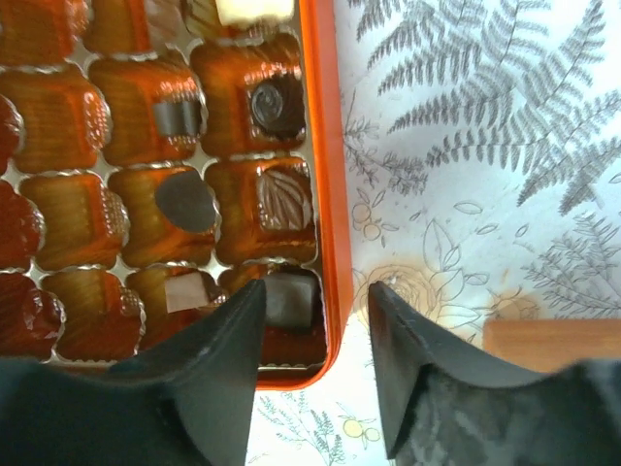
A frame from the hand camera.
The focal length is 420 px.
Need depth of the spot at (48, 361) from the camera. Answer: Around 20 cm.
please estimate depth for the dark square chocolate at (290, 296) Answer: Approximately 19 cm.
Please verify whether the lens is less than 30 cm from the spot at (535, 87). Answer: Yes.
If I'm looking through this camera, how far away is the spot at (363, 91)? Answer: It's 19 cm away.
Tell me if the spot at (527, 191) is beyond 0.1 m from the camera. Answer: Yes.
